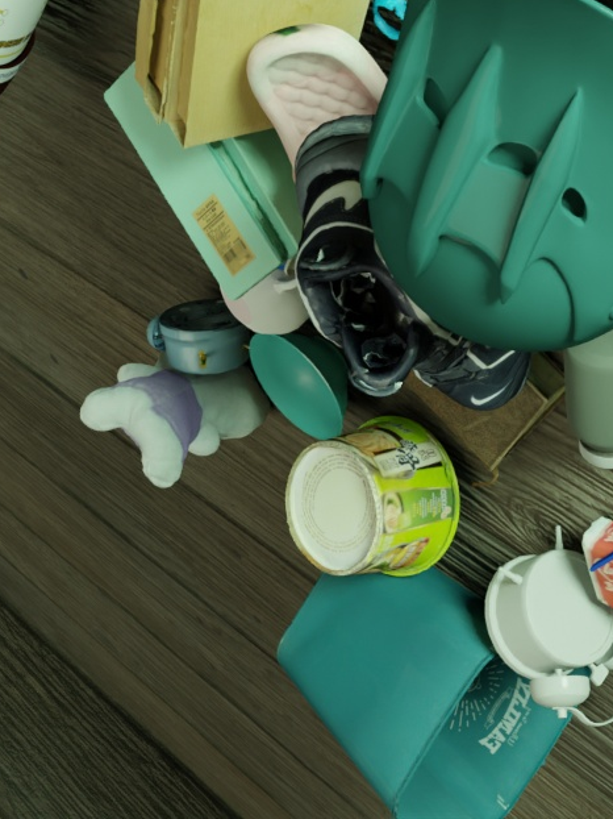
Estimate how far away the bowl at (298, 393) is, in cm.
112.8
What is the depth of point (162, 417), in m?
1.175
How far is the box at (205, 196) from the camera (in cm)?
90.1
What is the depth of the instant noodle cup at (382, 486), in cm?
107.4
